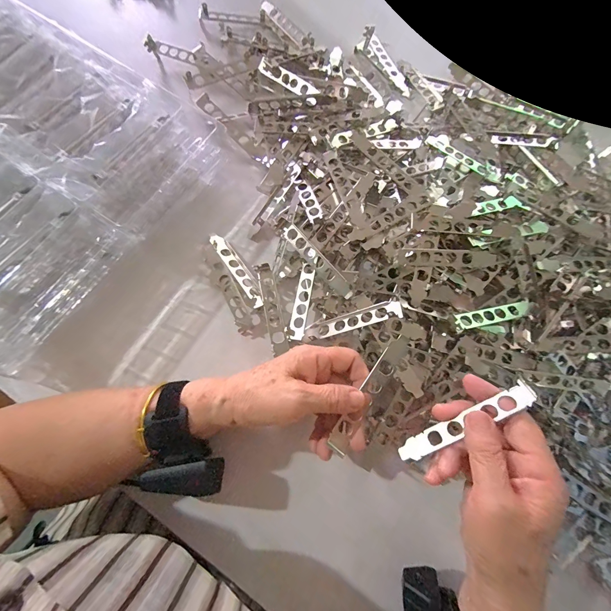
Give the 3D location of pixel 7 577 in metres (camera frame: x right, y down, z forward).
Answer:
(-0.157, 0.143, 0.156)

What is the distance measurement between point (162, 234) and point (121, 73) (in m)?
0.212

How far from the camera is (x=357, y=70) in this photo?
465 mm

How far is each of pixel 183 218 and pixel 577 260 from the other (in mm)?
481

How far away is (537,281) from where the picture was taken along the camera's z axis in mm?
345

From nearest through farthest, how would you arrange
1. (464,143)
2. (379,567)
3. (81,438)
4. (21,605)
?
(21,605), (81,438), (379,567), (464,143)

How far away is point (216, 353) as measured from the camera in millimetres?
341

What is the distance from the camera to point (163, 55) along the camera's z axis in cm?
45.1

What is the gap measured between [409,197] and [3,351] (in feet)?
1.523

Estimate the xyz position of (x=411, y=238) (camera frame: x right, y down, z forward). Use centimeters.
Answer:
(12.0, -7.6, 33.7)

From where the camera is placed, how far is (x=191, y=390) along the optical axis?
27.2cm

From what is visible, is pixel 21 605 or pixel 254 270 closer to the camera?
pixel 21 605

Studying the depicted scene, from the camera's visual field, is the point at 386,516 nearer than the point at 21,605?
No

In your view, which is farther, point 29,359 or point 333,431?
point 29,359

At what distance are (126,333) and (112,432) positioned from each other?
0.130 metres

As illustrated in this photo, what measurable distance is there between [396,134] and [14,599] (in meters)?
0.548

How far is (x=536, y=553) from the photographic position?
0.198 metres

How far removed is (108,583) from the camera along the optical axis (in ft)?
0.588

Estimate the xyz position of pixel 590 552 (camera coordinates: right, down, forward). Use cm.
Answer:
(28.6, 24.7, 29.8)

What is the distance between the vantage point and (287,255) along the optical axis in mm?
370

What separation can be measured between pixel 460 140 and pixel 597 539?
0.499 metres

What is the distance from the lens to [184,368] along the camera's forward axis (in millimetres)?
334

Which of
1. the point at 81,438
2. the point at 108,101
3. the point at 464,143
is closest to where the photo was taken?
the point at 81,438
